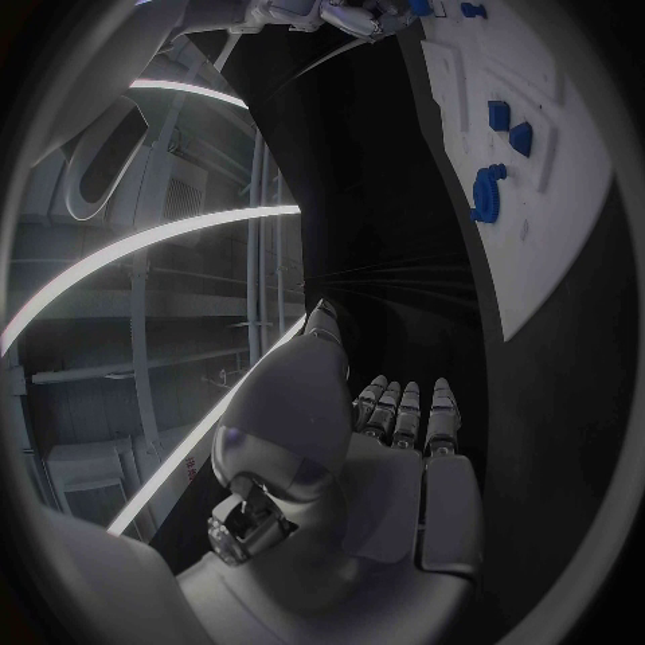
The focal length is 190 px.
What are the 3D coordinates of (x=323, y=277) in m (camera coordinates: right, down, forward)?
(-0.018, -0.311, 1.533)

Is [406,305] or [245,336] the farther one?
[245,336]

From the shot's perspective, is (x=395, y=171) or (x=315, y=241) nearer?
(x=395, y=171)

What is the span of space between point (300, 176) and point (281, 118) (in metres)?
0.396

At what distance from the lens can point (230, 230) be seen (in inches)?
83.85

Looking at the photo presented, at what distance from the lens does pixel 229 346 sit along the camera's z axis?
212.2 cm

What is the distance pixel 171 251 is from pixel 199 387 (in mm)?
1331

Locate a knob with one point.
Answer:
(487,192)

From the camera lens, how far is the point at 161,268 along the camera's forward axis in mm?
1503

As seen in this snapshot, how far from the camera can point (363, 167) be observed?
1024 millimetres

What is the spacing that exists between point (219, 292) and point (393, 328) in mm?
2060

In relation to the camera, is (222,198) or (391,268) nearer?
(391,268)

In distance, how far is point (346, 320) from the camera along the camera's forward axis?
47.99 inches

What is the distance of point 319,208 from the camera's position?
4.575ft

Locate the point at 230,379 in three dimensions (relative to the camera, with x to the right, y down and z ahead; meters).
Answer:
(-1.157, 0.549, 2.034)

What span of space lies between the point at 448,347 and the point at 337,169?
1122 mm

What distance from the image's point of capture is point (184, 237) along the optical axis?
5.526 feet

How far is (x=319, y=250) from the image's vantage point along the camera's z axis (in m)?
1.501
